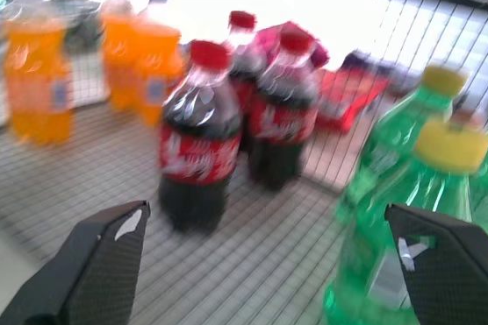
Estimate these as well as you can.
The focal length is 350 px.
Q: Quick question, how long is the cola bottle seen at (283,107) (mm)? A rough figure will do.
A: Approx. 153 millimeters.
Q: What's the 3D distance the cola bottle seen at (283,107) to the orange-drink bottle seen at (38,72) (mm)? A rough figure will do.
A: Approx. 243 millimeters.
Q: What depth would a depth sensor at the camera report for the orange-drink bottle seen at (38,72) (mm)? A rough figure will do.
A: Approx. 337 millimeters.
